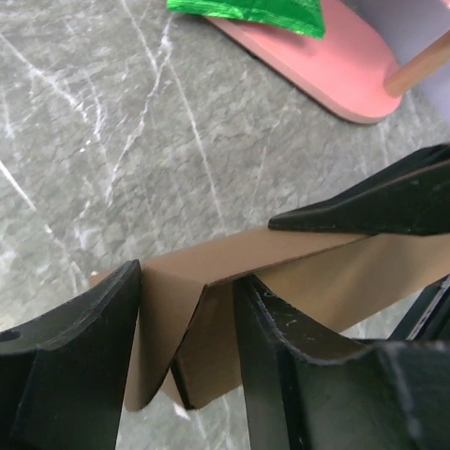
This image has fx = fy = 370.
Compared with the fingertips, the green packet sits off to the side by 11 centimeters right.
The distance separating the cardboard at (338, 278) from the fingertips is 8 centimeters.
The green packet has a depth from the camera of 41 centimeters.
